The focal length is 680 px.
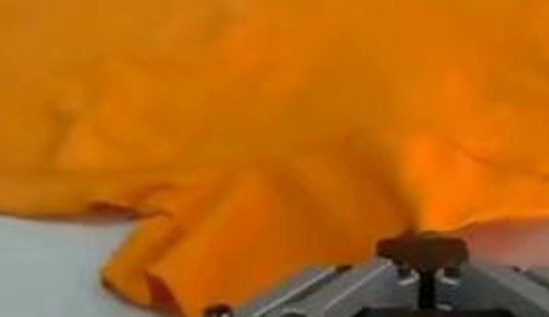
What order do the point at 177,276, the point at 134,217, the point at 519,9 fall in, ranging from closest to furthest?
1. the point at 177,276
2. the point at 134,217
3. the point at 519,9

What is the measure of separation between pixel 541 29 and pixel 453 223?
20.4 cm

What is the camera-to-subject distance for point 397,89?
0.381 m

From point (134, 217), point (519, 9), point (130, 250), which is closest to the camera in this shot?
point (130, 250)

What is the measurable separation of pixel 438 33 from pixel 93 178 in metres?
0.224

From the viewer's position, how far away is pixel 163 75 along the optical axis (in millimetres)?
431

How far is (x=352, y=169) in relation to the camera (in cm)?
28.2

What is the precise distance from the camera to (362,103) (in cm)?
37.5

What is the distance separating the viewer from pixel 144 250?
298mm

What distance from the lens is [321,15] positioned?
472 mm

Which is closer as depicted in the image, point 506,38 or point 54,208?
point 54,208

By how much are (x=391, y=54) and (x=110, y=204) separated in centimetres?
18.7

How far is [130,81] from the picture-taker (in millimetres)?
427

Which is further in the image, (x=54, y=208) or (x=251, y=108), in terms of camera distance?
(x=251, y=108)

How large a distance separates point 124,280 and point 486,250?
14.6 centimetres

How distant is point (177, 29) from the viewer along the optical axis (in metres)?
0.482

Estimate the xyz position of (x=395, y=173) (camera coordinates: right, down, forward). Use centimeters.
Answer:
(4.9, 0.6, 26.9)

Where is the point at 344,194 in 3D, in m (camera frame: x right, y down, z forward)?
(0.029, 0.014, 0.278)

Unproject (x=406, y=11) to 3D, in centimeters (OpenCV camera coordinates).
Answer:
(9.1, -10.1, 45.7)

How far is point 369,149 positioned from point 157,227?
0.097 metres

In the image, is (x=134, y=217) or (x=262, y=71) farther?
(x=262, y=71)

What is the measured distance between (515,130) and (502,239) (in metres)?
0.075

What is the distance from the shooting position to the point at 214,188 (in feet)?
1.027
